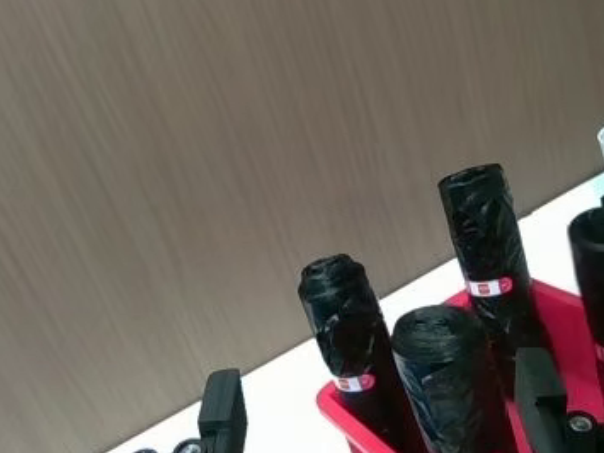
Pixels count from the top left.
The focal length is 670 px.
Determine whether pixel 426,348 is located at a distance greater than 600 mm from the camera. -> no
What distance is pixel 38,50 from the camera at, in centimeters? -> approx. 48 cm
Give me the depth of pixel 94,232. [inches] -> approx. 21 in
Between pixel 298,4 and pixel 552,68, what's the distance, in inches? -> approx. 11 in
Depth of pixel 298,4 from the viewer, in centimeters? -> approx. 54 cm
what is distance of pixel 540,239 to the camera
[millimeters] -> approx. 654 mm
